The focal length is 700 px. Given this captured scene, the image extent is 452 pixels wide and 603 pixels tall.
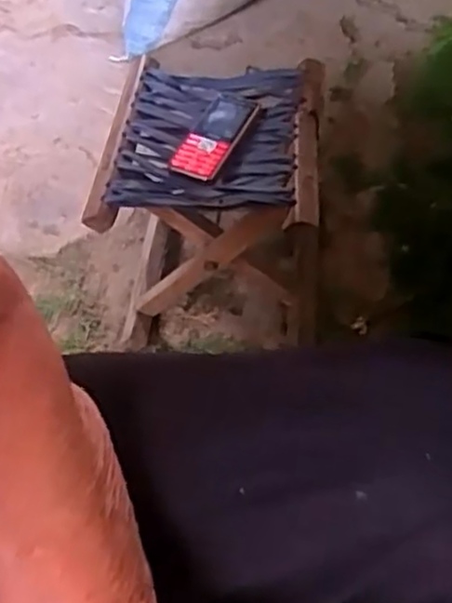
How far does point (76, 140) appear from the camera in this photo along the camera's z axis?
1.06 metres

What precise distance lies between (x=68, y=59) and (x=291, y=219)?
28.48 inches

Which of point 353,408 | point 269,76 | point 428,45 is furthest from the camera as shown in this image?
point 428,45

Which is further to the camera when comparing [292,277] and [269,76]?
[292,277]

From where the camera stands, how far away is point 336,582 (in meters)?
0.31

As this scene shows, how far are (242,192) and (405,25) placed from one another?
2.239 feet

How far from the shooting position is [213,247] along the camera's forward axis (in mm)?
780

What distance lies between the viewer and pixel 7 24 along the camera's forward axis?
1235 millimetres

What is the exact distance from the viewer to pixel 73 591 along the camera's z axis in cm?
27.5

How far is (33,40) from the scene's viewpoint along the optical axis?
1228 mm

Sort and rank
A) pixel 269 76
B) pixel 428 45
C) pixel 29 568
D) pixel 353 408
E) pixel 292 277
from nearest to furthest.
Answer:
pixel 29 568, pixel 353 408, pixel 269 76, pixel 292 277, pixel 428 45

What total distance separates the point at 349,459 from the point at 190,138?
0.51m

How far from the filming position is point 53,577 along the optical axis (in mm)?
275

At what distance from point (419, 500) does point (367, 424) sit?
0.111 ft

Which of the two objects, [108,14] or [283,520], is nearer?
[283,520]

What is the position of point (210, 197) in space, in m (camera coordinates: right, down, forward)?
(-0.015, -0.104, 0.691)

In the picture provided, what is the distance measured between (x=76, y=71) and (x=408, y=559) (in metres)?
1.06

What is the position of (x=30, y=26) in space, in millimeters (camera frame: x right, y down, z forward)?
(-369, -516, 1250)

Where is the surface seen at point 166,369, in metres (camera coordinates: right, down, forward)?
(-0.030, 0.033, 0.355)

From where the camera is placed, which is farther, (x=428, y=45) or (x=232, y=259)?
(x=428, y=45)

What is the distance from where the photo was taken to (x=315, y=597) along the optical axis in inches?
12.18

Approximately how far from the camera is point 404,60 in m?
1.17

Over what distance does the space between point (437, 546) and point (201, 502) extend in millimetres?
96
